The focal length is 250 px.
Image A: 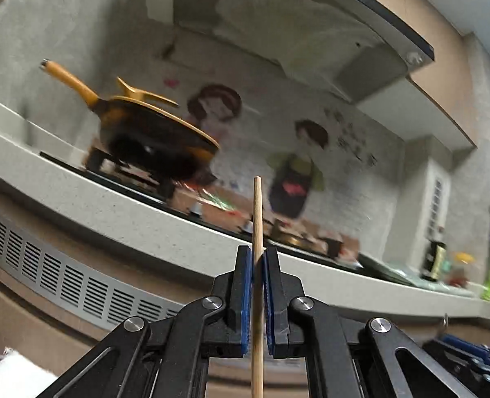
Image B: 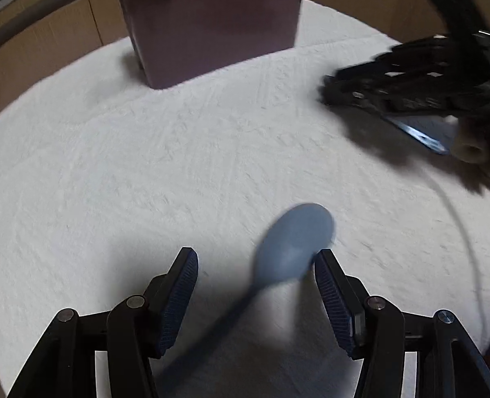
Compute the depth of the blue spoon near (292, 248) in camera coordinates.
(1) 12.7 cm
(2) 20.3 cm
1
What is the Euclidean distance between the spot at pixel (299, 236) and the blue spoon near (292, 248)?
0.8 cm
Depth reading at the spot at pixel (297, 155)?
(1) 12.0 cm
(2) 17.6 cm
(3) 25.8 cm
2
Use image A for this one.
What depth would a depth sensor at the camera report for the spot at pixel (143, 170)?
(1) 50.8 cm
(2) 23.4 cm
1
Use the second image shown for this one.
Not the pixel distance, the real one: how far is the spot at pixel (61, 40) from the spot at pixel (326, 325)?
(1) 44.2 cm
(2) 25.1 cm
1
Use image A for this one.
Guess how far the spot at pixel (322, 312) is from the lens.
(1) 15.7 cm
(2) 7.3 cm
2
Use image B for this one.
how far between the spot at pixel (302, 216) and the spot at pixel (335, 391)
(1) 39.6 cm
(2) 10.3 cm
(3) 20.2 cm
2
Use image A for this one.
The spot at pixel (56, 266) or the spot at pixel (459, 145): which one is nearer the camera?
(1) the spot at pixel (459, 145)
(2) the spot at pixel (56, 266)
2
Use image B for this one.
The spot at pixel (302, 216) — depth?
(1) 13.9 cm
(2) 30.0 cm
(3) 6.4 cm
1
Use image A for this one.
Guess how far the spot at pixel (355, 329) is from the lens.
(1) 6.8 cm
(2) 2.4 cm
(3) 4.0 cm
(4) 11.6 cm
1
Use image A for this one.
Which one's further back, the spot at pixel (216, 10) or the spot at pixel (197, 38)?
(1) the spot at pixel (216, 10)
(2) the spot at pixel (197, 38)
2
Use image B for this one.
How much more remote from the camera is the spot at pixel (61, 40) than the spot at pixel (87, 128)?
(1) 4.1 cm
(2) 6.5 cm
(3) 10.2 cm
1
